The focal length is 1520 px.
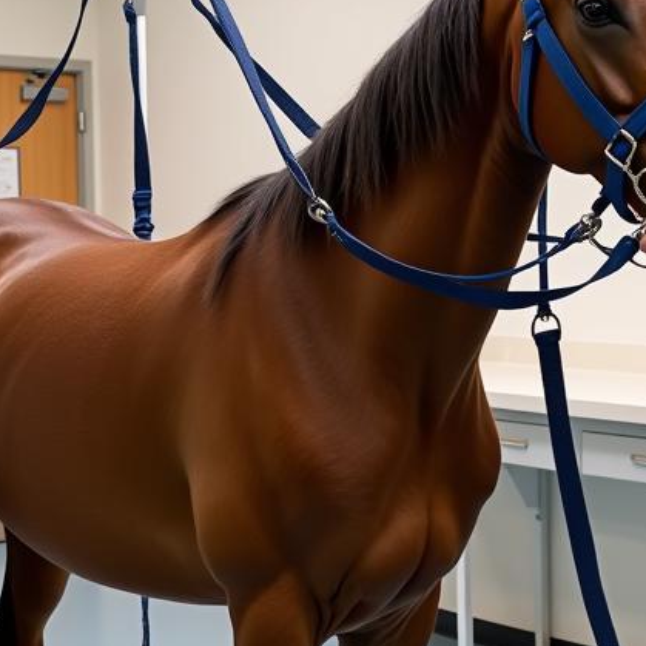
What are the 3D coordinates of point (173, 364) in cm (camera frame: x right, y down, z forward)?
(-19, 5, 193)

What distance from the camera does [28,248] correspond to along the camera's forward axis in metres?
2.50

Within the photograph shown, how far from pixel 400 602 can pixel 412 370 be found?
31 centimetres

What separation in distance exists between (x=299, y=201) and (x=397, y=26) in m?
3.28

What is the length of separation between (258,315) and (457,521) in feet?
1.15

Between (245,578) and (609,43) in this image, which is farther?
(245,578)

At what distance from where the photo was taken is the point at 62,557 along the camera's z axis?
2185 mm

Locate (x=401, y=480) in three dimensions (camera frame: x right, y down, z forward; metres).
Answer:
(0.09, 0.18, 1.77)

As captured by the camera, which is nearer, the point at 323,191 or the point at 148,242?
the point at 323,191

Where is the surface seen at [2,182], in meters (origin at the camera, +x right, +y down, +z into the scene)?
(-1.31, -0.57, 6.22)

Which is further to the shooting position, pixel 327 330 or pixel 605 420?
pixel 605 420

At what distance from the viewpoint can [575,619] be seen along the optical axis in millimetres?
4468

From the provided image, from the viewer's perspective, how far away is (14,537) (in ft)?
8.22

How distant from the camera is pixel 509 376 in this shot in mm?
4476

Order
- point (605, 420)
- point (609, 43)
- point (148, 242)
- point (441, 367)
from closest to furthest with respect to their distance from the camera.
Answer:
point (609, 43), point (441, 367), point (148, 242), point (605, 420)

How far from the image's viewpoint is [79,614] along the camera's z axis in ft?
16.7

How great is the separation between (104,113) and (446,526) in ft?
16.3

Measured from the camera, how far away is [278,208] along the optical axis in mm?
1909

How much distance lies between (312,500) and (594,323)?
9.25 feet

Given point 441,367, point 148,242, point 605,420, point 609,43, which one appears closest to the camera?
point 609,43

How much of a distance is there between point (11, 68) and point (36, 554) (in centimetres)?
402

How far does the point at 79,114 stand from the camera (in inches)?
257

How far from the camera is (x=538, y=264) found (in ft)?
5.56
